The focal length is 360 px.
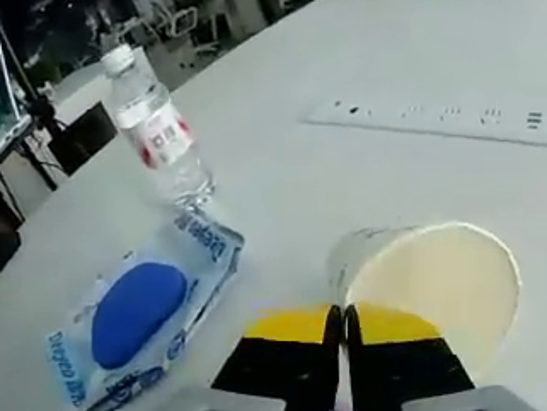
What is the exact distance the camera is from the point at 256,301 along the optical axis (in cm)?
26.4

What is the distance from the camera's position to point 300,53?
632 millimetres

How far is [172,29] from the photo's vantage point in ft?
13.63

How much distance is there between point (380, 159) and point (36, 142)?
1.88 meters

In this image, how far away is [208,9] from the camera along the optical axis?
4092mm

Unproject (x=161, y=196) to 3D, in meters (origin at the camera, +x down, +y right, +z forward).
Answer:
(-0.007, -0.141, 0.437)

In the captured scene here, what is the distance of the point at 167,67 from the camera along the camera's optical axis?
13.029ft

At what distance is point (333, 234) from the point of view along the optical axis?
281mm

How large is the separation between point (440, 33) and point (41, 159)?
6.033ft

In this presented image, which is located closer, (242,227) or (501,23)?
(242,227)

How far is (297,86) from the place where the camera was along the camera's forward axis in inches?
20.48

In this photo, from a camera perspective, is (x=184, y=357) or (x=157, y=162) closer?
(x=184, y=357)

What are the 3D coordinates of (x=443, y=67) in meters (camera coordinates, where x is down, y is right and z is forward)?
(-0.172, 0.214, 0.396)

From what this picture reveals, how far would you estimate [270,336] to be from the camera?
10.1 centimetres

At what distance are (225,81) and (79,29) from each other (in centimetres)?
533.0

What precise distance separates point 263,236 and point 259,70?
434 millimetres

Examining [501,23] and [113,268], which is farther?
[501,23]

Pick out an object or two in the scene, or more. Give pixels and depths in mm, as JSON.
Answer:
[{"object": "paper cup", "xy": [433, 282], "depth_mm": 126}, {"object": "white socket strip", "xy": [443, 120], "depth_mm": 321}, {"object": "wipes pack", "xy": [143, 316], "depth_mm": 277}]
